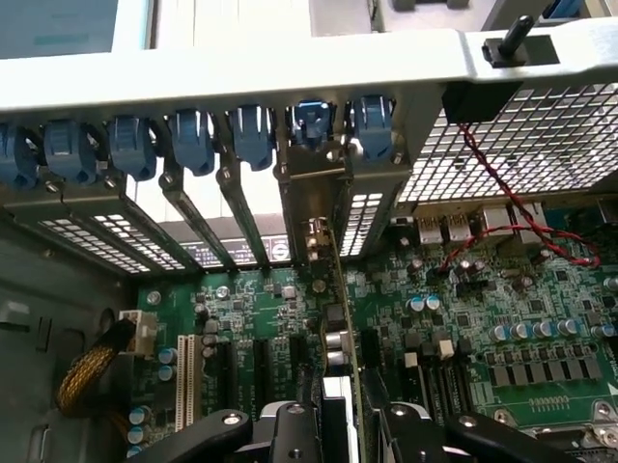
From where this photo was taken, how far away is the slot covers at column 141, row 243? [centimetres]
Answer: about 17.8 cm
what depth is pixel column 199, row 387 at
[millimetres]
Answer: about 208 mm
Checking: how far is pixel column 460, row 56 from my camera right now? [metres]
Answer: about 0.099 m
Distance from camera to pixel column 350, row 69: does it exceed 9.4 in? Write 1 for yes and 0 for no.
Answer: 0
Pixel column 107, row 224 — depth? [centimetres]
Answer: about 15.3 cm
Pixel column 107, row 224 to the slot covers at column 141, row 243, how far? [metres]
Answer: about 0.026 m
